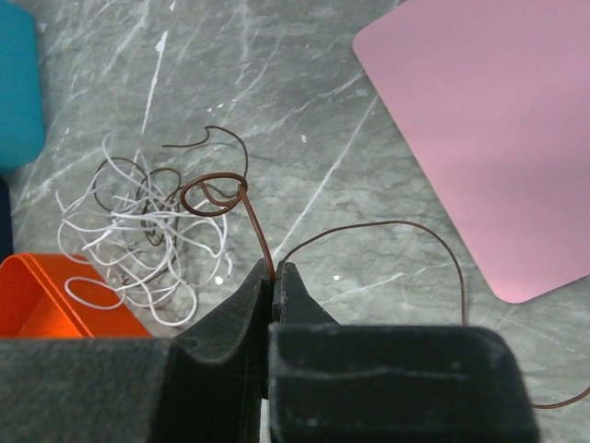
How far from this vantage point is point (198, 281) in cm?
33.1

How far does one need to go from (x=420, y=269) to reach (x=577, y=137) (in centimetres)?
12.3

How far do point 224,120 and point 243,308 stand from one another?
268mm

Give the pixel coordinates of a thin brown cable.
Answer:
(218, 194)

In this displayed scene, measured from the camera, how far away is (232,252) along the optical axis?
322mm

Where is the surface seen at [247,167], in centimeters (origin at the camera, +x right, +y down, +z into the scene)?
(-3.9, -4.4, 32.5)

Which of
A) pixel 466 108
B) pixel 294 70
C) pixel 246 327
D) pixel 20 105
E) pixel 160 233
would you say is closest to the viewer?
pixel 246 327

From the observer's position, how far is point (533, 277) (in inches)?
9.44

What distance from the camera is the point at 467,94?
10.46 inches

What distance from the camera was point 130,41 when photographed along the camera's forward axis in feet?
1.273

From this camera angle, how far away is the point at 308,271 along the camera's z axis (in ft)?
0.972

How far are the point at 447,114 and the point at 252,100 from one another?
15.4 cm

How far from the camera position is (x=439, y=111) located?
0.889 ft

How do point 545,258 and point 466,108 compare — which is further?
point 466,108

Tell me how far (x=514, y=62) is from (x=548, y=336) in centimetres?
17.3

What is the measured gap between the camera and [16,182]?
43.1 cm

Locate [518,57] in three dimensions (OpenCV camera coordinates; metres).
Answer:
(0.144, -0.106, 0.256)

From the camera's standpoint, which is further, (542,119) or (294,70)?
(294,70)
